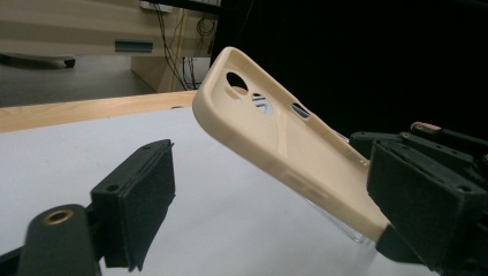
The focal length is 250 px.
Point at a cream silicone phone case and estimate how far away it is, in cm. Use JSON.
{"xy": [248, 112], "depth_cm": 14.6}
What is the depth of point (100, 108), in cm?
43.6
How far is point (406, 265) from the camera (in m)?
0.308
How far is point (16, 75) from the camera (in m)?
1.474
